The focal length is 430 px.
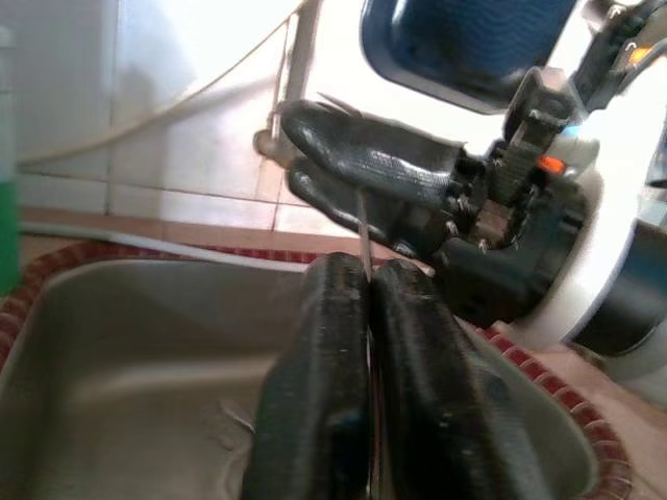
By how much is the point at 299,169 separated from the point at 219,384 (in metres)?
0.381

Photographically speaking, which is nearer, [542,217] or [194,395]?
[542,217]

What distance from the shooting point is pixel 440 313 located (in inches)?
2.79

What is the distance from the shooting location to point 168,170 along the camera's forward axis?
1.541ft

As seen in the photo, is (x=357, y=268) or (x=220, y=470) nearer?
(x=357, y=268)

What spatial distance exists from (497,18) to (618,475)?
49.0cm

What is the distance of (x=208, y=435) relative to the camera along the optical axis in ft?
1.360

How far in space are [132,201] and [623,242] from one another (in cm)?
47.1

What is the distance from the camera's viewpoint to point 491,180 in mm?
133

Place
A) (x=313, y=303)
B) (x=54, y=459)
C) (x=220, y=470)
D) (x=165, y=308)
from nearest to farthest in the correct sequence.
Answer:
1. (x=313, y=303)
2. (x=54, y=459)
3. (x=220, y=470)
4. (x=165, y=308)

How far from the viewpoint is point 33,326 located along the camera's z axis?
0.294 metres

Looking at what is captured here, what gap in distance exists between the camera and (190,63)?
43.5cm

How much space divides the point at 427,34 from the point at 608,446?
45.0cm

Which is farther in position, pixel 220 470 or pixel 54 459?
pixel 220 470

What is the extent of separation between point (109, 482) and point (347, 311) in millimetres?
378

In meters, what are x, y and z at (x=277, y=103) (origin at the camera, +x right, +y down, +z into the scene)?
(-0.064, -0.166, 0.466)

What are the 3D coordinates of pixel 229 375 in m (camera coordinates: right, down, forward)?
(-0.123, 0.145, 0.490)

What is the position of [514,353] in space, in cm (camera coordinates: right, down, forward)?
(17.8, 10.1, 41.1)

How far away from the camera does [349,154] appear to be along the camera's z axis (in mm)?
143

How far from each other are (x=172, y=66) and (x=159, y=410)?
1.170 ft

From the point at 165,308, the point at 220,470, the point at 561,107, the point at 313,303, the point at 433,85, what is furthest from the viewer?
the point at 433,85

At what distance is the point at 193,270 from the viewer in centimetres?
43.4

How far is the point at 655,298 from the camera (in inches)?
4.72
